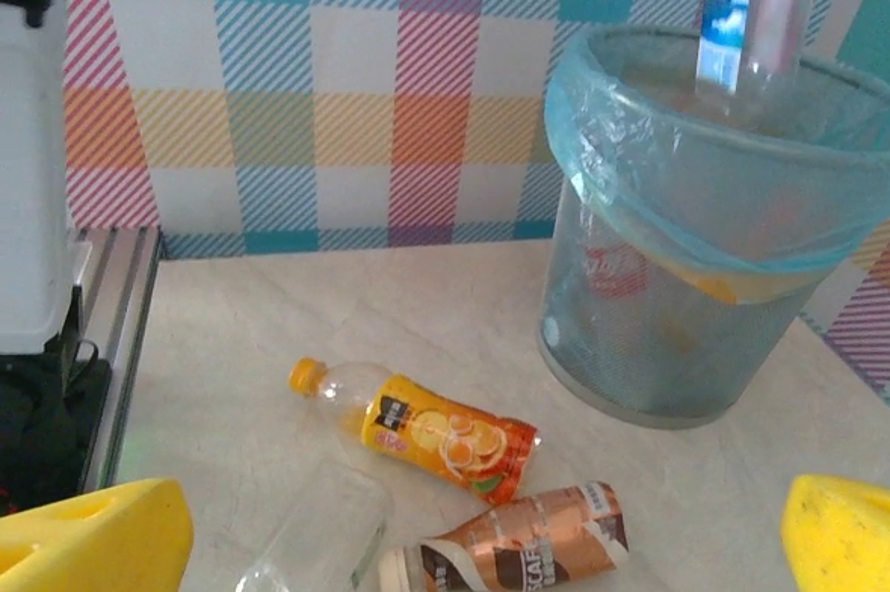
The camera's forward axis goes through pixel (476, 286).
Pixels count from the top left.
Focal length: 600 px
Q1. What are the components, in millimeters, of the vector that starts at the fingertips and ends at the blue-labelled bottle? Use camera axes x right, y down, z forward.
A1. [155, -204, 271]

